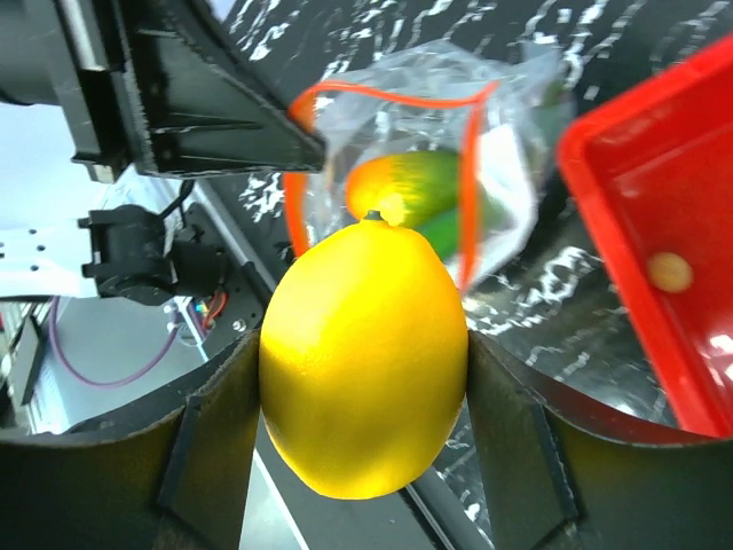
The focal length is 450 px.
- Tell me which of the point at (x=209, y=320) and the point at (x=273, y=311) sits nearer to the lens. Tell me briefly.
- It's the point at (x=273, y=311).
- Please determine whether the point at (x=581, y=520) is closer to the camera than the point at (x=76, y=47). Reply YES or NO.
- YES.
- Has the point at (x=435, y=486) got more than 0.6 m of space between it and the camera? Reply YES or NO.
- NO.
- What's the camera's distance to the point at (x=548, y=213)? (in metres) Tell me briefly.
- About 0.333 m from the camera.
- Where along the depth axis is the point at (x=664, y=430), counting from the camera? (in metres) Tell me briefly.
- It's roughly 0.067 m from the lens.
